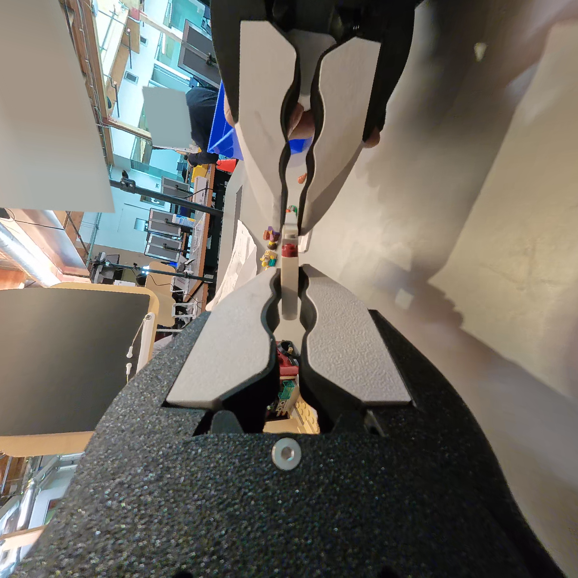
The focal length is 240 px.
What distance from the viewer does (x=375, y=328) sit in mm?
87

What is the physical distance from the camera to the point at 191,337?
8.3cm

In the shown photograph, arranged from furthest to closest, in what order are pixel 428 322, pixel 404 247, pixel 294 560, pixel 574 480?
pixel 404 247, pixel 428 322, pixel 574 480, pixel 294 560

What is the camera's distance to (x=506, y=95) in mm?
139

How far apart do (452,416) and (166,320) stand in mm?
1942

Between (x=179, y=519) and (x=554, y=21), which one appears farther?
(x=554, y=21)

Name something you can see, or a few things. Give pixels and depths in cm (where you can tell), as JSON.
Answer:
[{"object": "long pale bar", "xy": [289, 294], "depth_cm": 11.5}, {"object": "grey table", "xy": [406, 219], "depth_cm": 18.4}, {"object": "blue bin", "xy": [225, 125]}, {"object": "paper sheet", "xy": [240, 259]}]

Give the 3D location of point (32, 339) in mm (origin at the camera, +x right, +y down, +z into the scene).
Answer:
(-541, 106, 511)

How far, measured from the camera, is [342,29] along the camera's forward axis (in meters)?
0.112

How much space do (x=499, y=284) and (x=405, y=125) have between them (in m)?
0.150

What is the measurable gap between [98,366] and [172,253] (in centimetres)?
226.5

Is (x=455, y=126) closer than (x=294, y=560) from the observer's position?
No

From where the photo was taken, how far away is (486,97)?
0.148 meters

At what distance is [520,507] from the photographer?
10.9cm

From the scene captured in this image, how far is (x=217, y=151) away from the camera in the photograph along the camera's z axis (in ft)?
1.661

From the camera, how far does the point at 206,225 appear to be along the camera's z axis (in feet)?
6.287

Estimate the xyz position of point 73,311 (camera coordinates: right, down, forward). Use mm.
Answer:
(-474, 50, 533)

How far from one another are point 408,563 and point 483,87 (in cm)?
22.7
